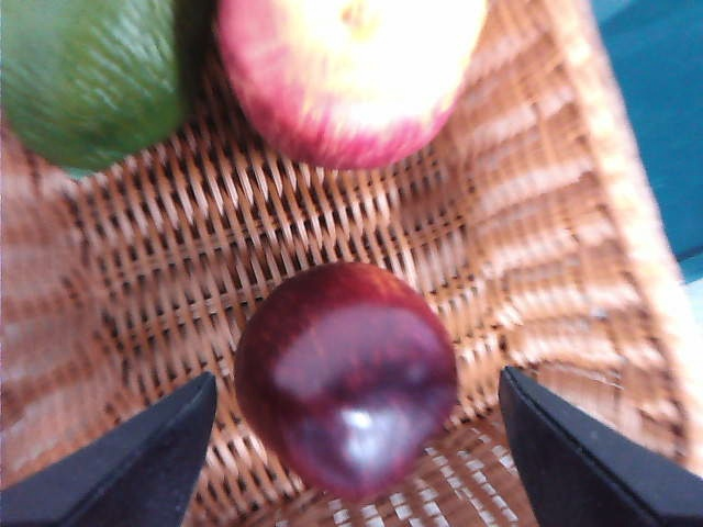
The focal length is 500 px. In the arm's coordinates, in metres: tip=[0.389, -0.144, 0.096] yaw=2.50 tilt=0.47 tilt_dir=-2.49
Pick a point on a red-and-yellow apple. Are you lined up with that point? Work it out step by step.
Red-and-yellow apple: pixel (346, 71)
Going straight down, the gripper lands at: (363, 383)
Error right in the picture ≈ -0.005 m
Error up in the picture ≈ 0.075 m
Picture right, in the arm's axes = (cos(yaw), sin(yaw)) = (cos(2.50), sin(2.50)) = (-0.801, 0.598)
Picture up, in the arm's axes = (-sin(yaw), cos(yaw)) = (-0.598, -0.801)
Move = error right × picture right + error up × picture up = -0.005 × (-0.801, 0.598) + 0.075 × (-0.598, -0.801) = (-0.041, -0.063) m
Target = tip + move = (0.389, -0.144) + (-0.041, -0.063) = (0.348, -0.207) m
Length of the move = √((-0.041)² + (-0.063)²) = 0.075 m
Lined up (within 0.02 m)? 0.075 ≥ 0.02, so no
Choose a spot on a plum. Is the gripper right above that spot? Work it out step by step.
Plum: pixel (346, 377)
Going straight down, the gripper lands at: (363, 383)
Error right in the picture ≈ -0.005 m
Error up in the picture ≈ 0.002 m
Picture right, in the arm's axes = (cos(yaw), sin(yaw)) = (cos(2.50), sin(2.50)) = (-0.801, 0.598)
Picture up, in the arm's axes = (-sin(yaw), cos(yaw)) = (-0.598, -0.801)
Move = error right × picture right + error up × picture up = -0.005 × (-0.801, 0.598) + 0.002 × (-0.598, -0.801) = (0.003, -0.005) m
Target = tip + move = (0.389, -0.144) + (0.003, -0.005) = (0.392, -0.149) m
Length of the move = √(0.003² + (-0.005)²) = 0.006 m
Lined up (within 0.02 m)? 0.006 < 0.02, so yes
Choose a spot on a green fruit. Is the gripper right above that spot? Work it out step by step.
Green fruit: pixel (89, 77)
Going straight down, the gripper lands at: (363, 383)
Error right in the picture ≈ -0.068 m
Error up in the picture ≈ 0.078 m
Picture right, in the arm's axes = (cos(yaw), sin(yaw)) = (cos(2.50), sin(2.50)) = (-0.801, 0.598)
Picture up, in the arm's axes = (-sin(yaw), cos(yaw)) = (-0.598, -0.801)
Move = error right × picture right + error up × picture up = -0.068 × (-0.801, 0.598) + 0.078 × (-0.598, -0.801) = (0.008, -0.103) m
Target = tip + move = (0.389, -0.144) + (0.008, -0.103) = (0.397, -0.247) m
Length of the move = √(0.008² + (-0.103)²) = 0.103 m
Lined up (within 0.02 m)? 0.103 ≥ 0.02, so no
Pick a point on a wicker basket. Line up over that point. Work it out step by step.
Wicker basket: pixel (527, 210)
Going straight down, the gripper lands at: (363, 383)
Error right in the picture ≈ 0.058 m
Error up in the picture ≈ 0.051 m
Picture right, in the arm's axes = (cos(yaw), sin(yaw)) = (cos(2.50), sin(2.50)) = (-0.801, 0.598)
Picture up, in the arm's axes = (-sin(yaw), cos(yaw)) = (-0.598, -0.801)
Move = error right × picture right + error up × picture up = 0.058 × (-0.801, 0.598) + 0.051 × (-0.598, -0.801) = (-0.077, -0.006) m
Target = tip + move = (0.389, -0.144) + (-0.077, -0.006) = (0.312, -0.150) m
Length of the move = √((-0.077)² + (-0.006)²) = 0.077 m
Lined up already (within 0.02 m)? 0.077 ≥ 0.02, so no
